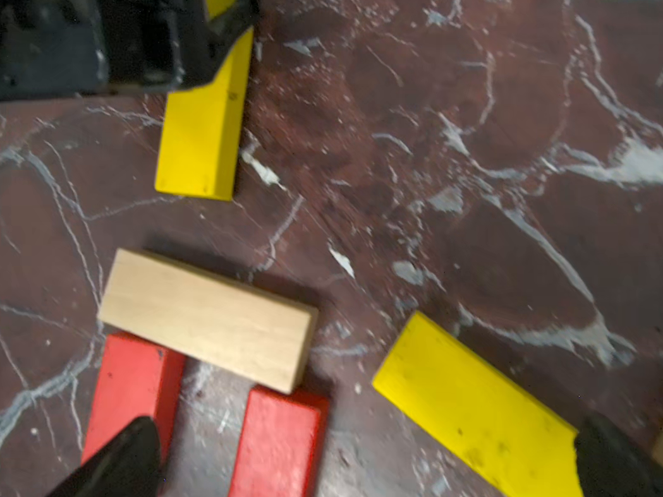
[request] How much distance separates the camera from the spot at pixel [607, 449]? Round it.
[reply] 8 centimetres.
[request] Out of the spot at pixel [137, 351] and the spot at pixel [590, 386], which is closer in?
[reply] The spot at pixel [590, 386].
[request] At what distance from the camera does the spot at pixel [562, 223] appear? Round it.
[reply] 16 centimetres.
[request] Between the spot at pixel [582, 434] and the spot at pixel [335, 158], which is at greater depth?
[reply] The spot at pixel [335, 158].
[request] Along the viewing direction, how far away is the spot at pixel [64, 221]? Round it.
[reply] 22 centimetres.
